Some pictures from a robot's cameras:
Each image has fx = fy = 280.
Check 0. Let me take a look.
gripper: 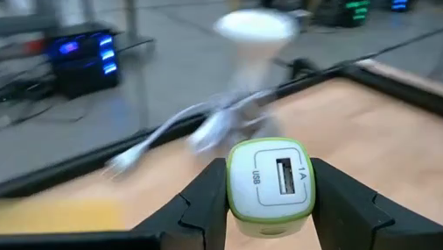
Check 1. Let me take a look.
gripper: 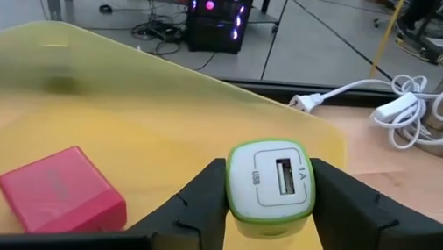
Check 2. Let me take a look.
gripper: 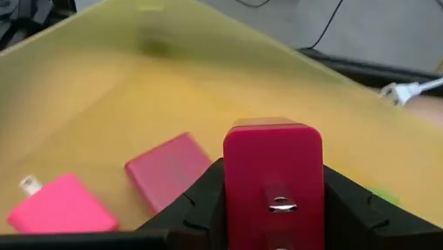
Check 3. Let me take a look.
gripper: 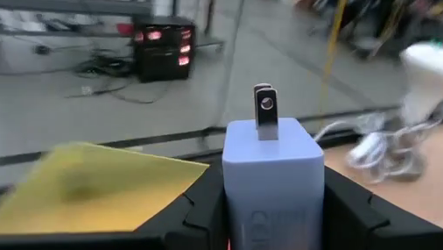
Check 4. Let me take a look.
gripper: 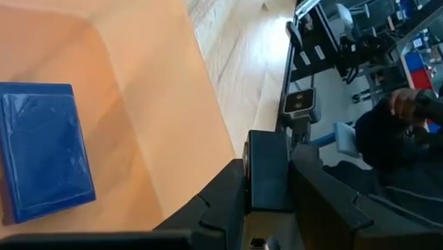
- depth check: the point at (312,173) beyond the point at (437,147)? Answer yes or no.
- No
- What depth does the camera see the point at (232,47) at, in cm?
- Approx. 33.7 cm
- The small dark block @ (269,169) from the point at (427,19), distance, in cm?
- Approx. 77.3 cm
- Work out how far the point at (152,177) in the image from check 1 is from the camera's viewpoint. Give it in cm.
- Approx. 21.8 cm
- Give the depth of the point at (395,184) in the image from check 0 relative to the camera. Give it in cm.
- Approx. 34.5 cm
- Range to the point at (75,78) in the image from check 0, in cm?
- Approx. 219.8 cm
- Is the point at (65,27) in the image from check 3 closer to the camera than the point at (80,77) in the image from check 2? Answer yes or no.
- No
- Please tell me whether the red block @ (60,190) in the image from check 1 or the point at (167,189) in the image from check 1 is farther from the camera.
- The point at (167,189) in the image from check 1
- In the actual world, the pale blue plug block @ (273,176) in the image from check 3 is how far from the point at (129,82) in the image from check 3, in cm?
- Approx. 240.5 cm
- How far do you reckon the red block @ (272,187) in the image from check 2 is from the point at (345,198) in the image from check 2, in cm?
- Approx. 1.9 cm
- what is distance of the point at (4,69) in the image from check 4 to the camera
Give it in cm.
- Approx. 14.7 cm
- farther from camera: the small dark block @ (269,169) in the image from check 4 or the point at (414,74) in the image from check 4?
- The point at (414,74) in the image from check 4
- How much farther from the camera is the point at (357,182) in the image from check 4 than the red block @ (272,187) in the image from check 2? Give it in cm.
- 61.0 cm
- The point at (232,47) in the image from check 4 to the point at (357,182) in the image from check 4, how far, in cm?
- Approx. 53.2 cm
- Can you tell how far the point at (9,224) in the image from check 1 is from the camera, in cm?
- Approx. 17.3 cm
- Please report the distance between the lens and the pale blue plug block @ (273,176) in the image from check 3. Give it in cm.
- Approx. 7.4 cm
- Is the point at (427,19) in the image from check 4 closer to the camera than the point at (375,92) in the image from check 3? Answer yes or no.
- Yes
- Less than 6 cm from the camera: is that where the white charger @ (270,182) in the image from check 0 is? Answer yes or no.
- No
